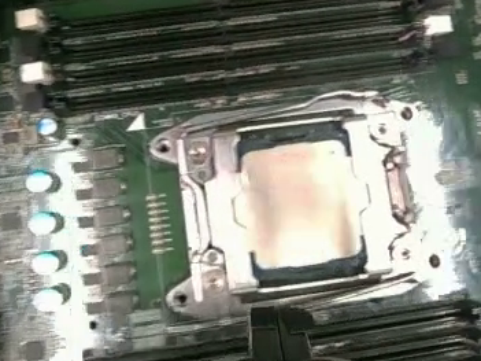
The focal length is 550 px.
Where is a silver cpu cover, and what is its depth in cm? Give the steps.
Position in the image: (296, 194)
Opposite edges: (186, 219), (407, 182)
Apparent span = √((407 - 186)² + (219 - 182)²) = 224 px
Physical span ≈ 8.3 cm
Distance = focal length · physical span / apparent span = 550 · 8.3 / 224 = 20.4 cm
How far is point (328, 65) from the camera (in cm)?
21.1
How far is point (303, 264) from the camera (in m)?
0.19
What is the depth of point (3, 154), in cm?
20.1
